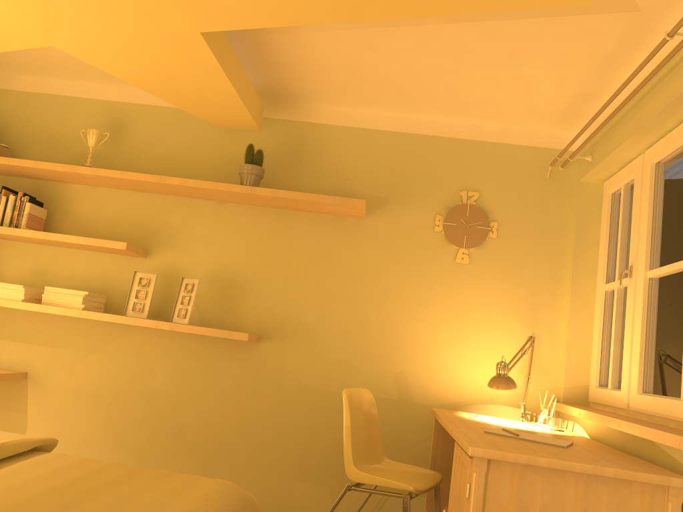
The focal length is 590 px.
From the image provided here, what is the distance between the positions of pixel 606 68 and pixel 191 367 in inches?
105

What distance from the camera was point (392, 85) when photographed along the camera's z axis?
321 centimetres

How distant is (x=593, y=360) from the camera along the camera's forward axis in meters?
3.18

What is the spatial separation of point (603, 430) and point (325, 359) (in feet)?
4.85

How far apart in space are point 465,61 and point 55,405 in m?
2.95

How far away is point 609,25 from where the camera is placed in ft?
7.89

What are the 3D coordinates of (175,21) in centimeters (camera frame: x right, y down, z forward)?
(-66, -94, 236)

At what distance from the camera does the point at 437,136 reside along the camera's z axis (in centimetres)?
357

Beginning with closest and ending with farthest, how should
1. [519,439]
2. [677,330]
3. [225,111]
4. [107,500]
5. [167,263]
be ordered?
[107,500], [519,439], [677,330], [225,111], [167,263]

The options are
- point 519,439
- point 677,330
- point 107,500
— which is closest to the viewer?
point 107,500

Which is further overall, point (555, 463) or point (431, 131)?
point (431, 131)

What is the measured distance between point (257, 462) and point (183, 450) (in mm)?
430

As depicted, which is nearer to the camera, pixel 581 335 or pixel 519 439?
pixel 519 439

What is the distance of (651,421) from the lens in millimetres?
2479

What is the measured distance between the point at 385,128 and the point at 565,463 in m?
2.31

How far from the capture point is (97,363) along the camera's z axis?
3.47 m

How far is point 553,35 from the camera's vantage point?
253 centimetres

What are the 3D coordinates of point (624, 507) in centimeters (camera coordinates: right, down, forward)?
(87, 77, 182)

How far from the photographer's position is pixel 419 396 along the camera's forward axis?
131 inches

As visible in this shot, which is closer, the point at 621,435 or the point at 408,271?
the point at 621,435

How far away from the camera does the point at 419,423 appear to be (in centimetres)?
330

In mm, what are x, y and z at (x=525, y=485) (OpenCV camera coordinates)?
(575, 717, 1846)

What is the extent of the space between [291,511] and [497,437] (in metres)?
1.56
